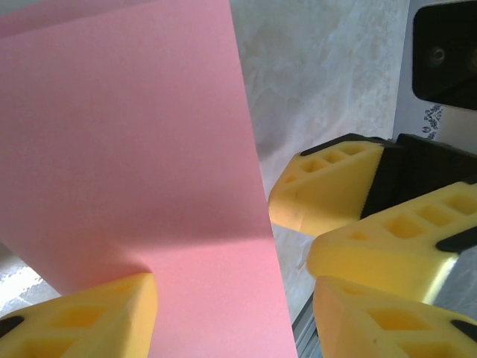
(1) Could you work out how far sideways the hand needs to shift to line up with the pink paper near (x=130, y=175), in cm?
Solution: left 2.9 centimeters
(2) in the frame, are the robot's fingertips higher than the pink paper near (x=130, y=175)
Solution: no
